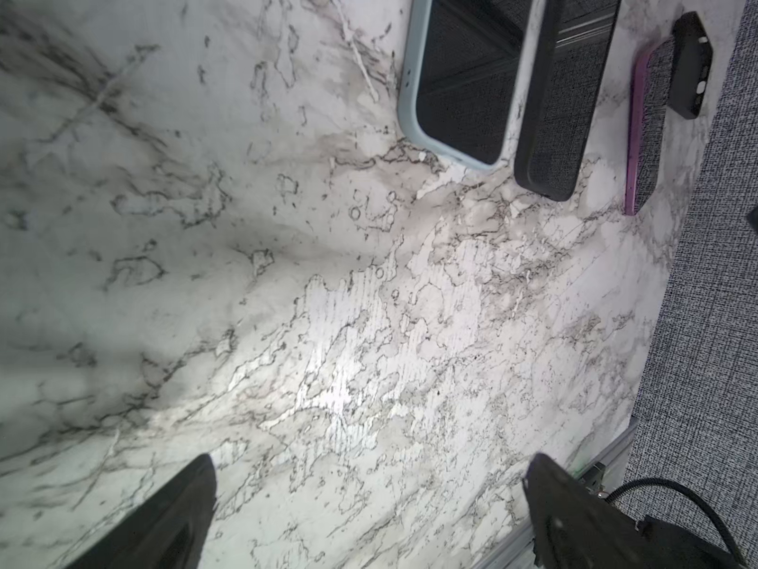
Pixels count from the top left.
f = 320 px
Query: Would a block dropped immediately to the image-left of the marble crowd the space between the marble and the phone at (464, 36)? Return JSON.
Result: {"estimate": "no"}
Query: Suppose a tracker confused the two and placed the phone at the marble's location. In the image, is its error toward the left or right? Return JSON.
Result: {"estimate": "left"}
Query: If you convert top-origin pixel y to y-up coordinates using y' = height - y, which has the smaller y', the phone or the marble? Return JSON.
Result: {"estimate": "the marble"}
